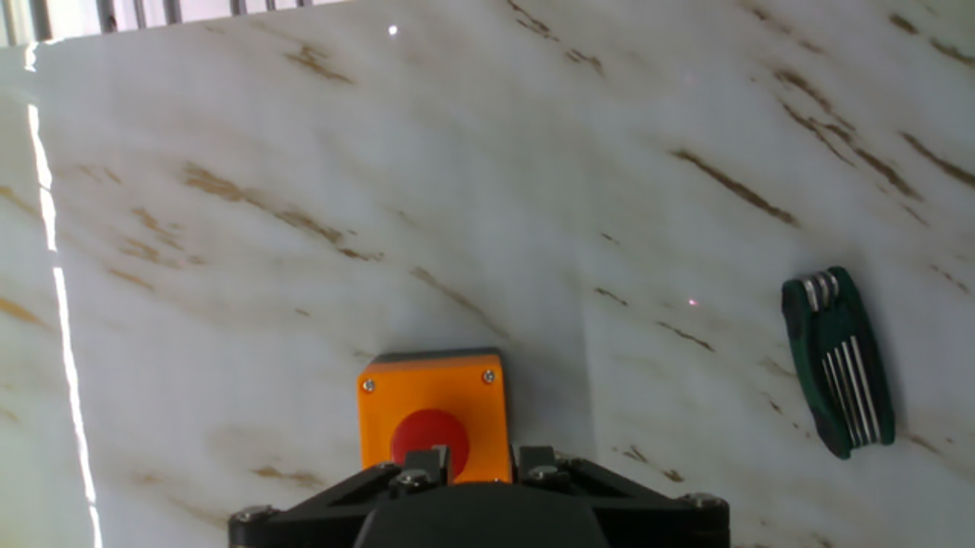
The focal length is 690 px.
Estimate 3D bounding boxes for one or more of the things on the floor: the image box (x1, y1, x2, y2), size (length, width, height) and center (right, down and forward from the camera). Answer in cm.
- green hex key set: [782, 266, 894, 460], [10.6, 4.8, 2.2], [20.6, 5.1, 41.2] cm

